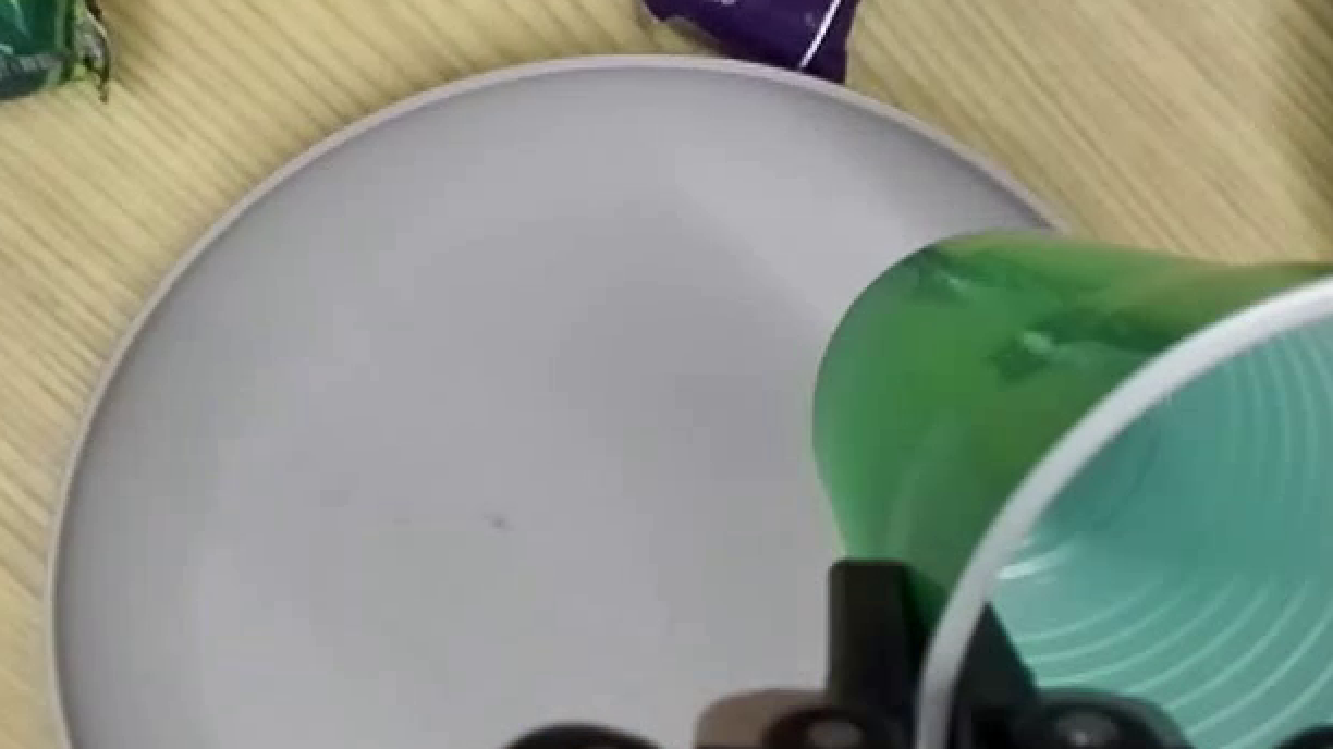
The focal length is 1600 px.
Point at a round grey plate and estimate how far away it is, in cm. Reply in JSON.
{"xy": [438, 490], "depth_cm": 36.1}
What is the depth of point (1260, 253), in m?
0.348
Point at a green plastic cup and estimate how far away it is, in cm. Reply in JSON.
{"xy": [1327, 514], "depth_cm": 20.5}
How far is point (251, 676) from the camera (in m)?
0.373
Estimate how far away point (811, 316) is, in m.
0.346
